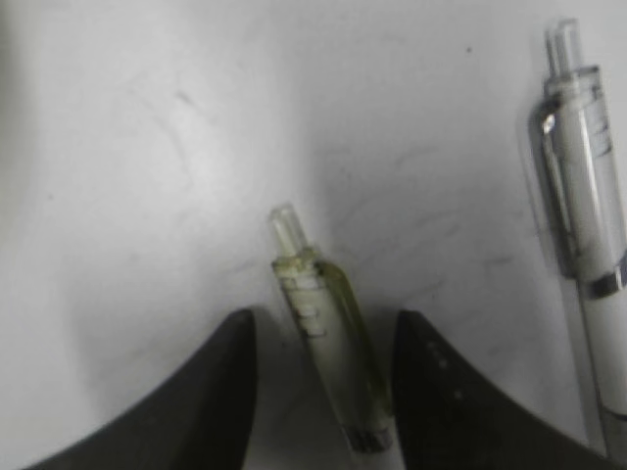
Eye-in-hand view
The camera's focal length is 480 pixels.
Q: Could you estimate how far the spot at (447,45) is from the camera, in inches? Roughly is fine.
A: 4 inches
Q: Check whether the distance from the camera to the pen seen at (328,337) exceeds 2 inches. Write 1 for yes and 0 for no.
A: 1
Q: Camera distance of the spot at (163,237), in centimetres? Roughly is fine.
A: 12 centimetres
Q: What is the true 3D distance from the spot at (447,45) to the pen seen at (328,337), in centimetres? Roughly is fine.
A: 7 centimetres
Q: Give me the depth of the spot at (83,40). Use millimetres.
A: 111 millimetres
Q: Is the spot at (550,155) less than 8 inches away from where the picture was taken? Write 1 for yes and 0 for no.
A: 1
